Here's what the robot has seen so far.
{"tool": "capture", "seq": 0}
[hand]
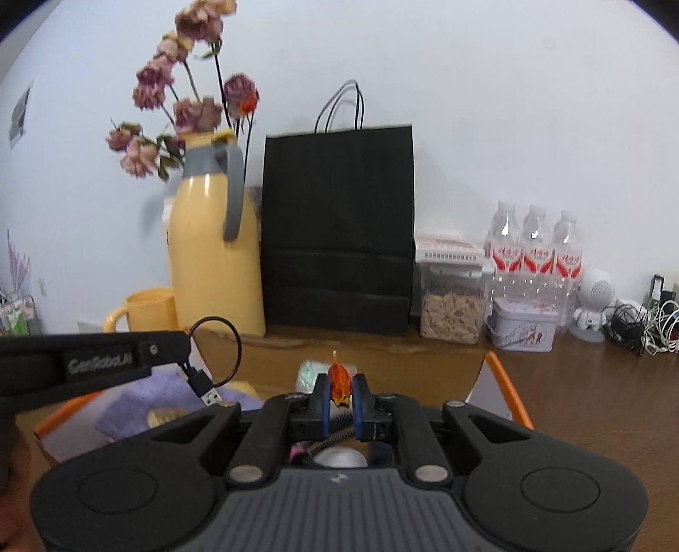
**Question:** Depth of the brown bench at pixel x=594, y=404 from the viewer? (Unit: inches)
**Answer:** approximately 11.0 in

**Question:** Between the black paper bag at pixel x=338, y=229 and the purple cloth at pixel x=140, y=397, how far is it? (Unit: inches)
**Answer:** approximately 14.8 in

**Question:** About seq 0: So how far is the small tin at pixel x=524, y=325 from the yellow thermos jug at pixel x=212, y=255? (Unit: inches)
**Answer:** approximately 18.2 in

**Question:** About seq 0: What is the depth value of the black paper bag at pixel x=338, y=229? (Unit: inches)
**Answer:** approximately 19.2 in

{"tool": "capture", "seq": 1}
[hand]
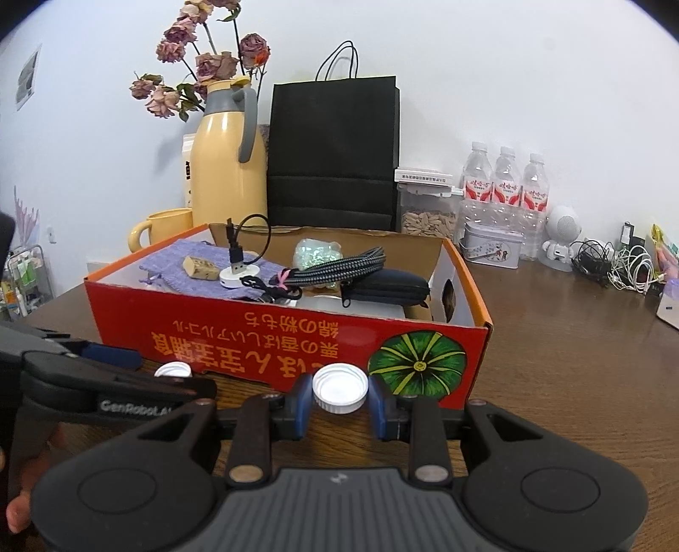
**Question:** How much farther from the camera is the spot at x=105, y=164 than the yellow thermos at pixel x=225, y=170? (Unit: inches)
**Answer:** approximately 13.7 in

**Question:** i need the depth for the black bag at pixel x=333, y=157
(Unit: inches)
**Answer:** approximately 21.5 in

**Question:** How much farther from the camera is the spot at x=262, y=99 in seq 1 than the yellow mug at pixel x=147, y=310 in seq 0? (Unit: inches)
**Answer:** 7.9 in

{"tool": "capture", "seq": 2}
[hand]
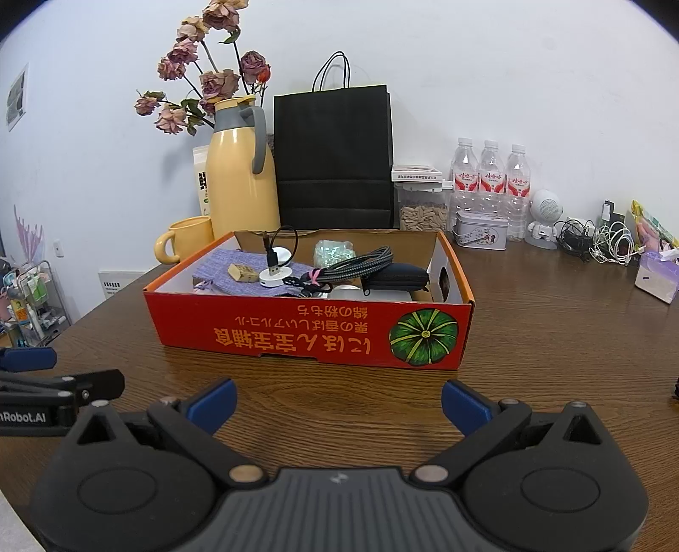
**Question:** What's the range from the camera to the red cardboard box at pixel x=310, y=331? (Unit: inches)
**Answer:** approximately 10.9 in

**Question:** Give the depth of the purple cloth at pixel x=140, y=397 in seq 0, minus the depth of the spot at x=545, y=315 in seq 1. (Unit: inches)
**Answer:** -5.7 in

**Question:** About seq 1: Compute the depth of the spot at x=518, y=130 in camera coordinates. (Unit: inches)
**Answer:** approximately 20.1 in

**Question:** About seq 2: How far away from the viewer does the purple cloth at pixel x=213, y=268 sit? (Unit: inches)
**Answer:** approximately 13.5 in

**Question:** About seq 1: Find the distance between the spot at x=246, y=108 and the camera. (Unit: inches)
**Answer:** approximately 15.7 in

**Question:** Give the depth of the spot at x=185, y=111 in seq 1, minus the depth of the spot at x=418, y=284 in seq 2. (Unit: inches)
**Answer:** 7.5 in

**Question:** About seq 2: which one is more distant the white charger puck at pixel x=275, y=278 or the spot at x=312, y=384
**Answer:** the white charger puck at pixel x=275, y=278

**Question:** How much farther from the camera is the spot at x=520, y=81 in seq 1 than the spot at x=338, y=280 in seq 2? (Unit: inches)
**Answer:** 5.7 in

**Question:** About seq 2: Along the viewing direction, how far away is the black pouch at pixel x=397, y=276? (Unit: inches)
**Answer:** approximately 12.5 in

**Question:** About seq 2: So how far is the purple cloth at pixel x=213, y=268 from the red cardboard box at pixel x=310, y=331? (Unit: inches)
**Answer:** approximately 6.0 in

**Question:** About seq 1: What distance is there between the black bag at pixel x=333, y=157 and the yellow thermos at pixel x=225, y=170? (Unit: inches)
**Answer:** approximately 8.0 in

